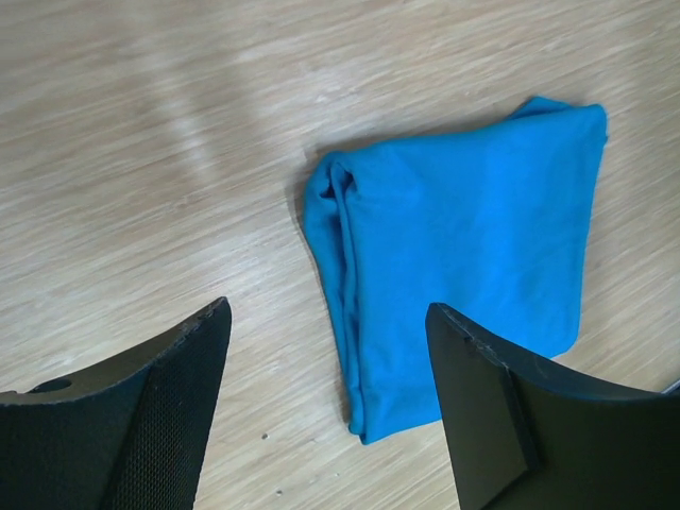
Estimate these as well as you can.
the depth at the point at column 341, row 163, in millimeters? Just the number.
211
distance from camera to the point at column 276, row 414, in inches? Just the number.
10.7
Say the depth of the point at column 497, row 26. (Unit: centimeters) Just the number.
24.5
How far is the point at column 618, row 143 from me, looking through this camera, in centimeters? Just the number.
32.4
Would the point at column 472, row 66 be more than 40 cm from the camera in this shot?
Nope
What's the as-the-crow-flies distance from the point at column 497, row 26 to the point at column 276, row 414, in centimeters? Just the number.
27.7
